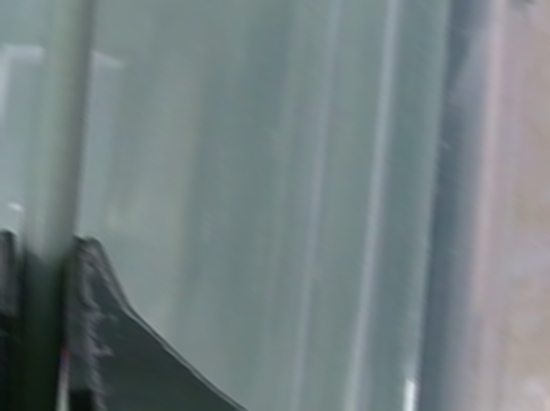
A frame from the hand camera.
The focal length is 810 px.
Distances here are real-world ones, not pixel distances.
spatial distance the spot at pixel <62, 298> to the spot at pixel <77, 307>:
0.8 inches
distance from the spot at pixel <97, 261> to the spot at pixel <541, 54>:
12.2 inches
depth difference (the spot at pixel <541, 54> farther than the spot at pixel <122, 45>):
4.7 inches
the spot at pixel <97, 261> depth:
4.9 inches
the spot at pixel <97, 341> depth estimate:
3.7 inches
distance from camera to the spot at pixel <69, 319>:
4.1 inches
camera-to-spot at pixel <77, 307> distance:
4.1 inches
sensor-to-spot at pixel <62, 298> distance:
4.9 inches
